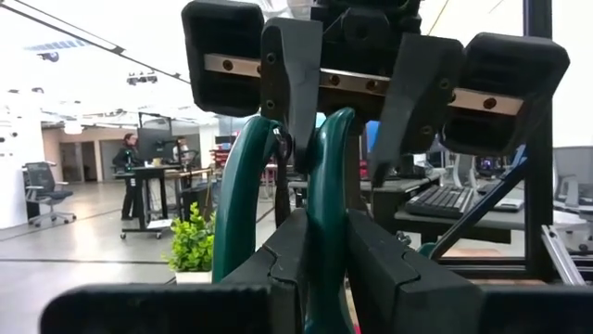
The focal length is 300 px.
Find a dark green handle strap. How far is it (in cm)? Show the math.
Location: (254, 147)
Endpoints: (220, 195), (257, 203)
Apparent span = √((257 - 220)² + (203 - 195)²) = 38 px
True span ≈ 1.3 cm
Distance = focal length · true span / apparent span = 300 · 1.3 / 38 = 10.3 cm
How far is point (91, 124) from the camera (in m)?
5.23
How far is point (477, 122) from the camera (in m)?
0.18
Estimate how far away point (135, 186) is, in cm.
380.1
